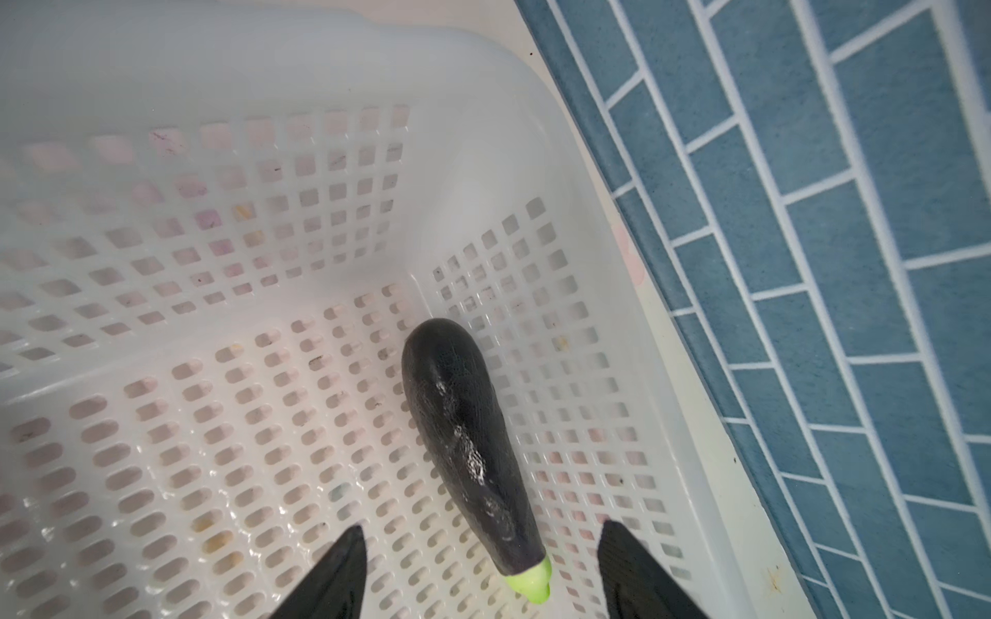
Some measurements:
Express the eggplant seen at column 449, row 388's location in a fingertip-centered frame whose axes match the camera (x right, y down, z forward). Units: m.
(-0.015, -0.029, 0.068)
